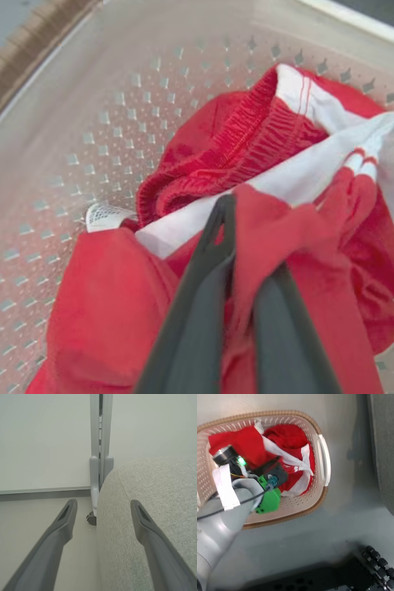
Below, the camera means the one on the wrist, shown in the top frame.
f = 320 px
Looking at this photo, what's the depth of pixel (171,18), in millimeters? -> 132
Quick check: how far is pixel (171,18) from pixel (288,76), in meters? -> 0.059
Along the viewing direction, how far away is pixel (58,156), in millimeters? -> 139
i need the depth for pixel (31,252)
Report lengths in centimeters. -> 14.7
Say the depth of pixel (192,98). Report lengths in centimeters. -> 17.2
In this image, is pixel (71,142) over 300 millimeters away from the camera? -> No
